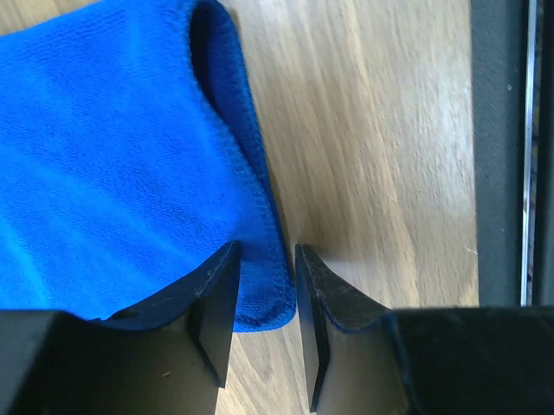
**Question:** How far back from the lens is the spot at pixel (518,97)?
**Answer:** Roughly 10.7 centimetres from the viewpoint.

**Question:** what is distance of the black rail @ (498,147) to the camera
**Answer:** Maybe 11.5 centimetres.

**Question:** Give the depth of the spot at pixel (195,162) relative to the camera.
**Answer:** About 13.9 centimetres from the camera.

